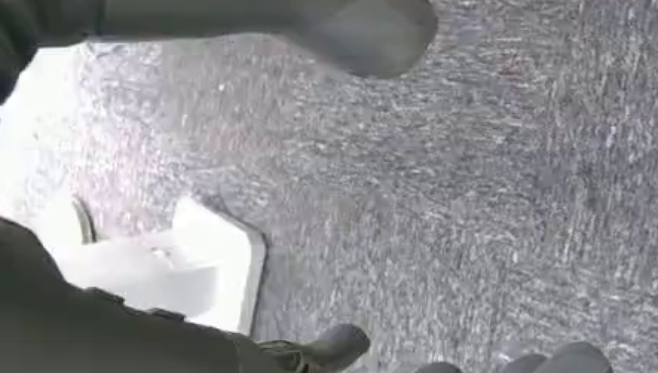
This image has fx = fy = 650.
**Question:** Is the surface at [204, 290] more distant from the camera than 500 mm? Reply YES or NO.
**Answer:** YES.

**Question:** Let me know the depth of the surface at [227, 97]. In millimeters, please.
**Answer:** I'd estimate 1148 mm.

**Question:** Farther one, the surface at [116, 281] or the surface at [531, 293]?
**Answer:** The surface at [116, 281], it's more distant.

